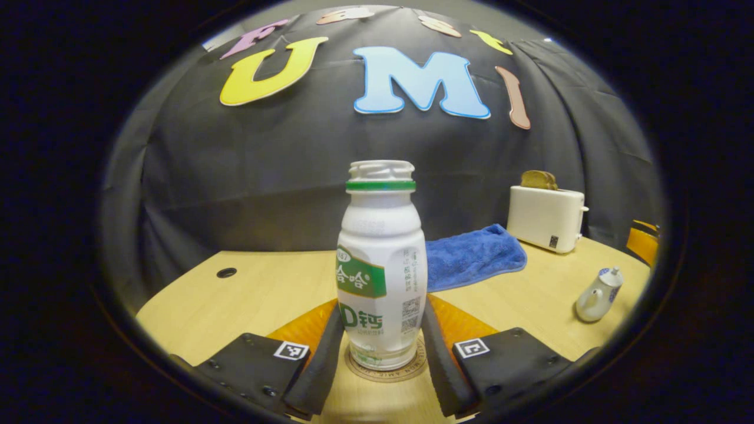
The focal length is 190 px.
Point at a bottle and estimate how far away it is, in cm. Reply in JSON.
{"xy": [380, 264], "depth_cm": 8.7}
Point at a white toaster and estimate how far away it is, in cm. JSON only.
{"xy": [532, 224], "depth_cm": 39.6}
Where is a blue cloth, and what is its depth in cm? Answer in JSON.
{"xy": [469, 257], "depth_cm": 30.2}
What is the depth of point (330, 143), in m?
0.406
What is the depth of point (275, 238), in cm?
44.2
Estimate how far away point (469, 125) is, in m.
0.434
